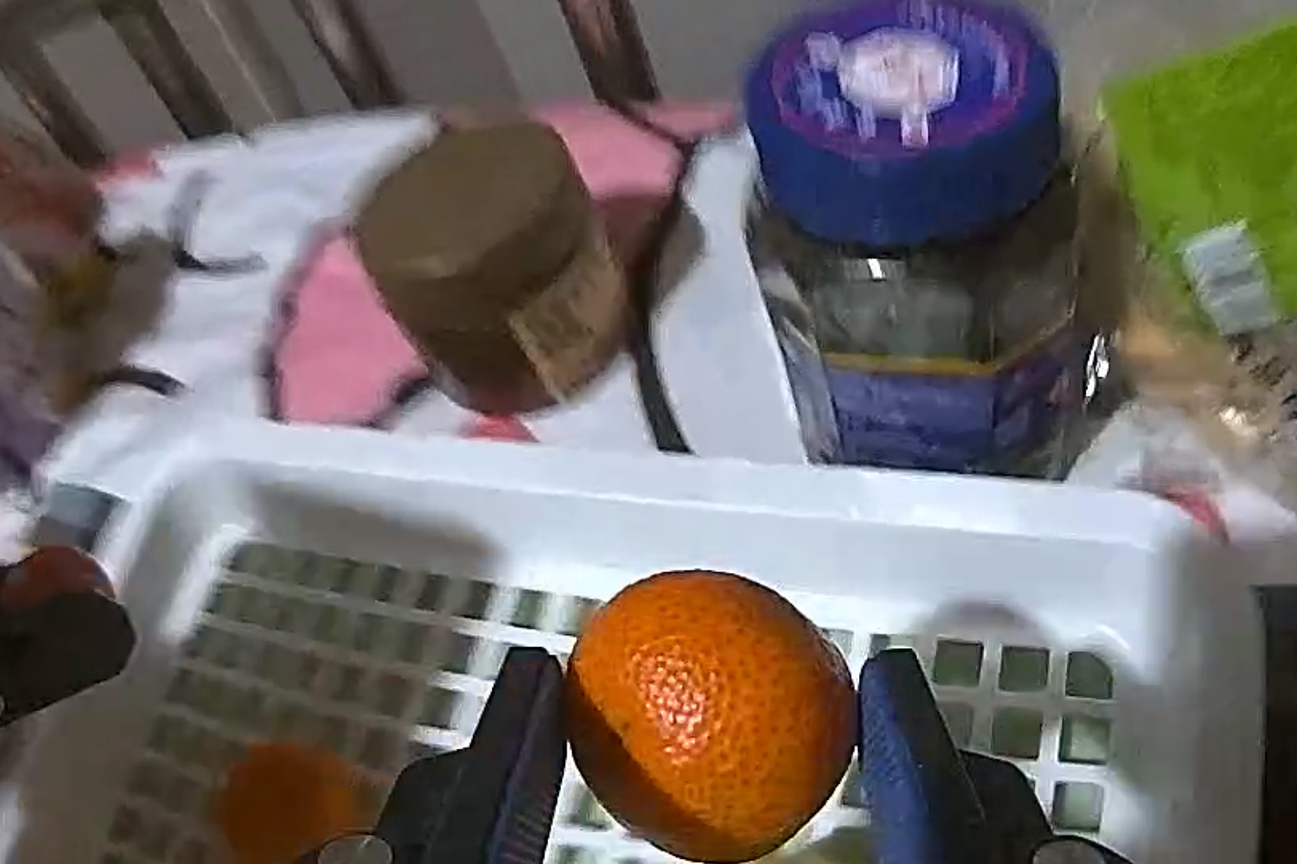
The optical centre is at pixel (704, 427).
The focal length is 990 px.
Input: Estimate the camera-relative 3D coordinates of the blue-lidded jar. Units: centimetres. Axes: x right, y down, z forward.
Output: (4.0, -3.6, 17.4)
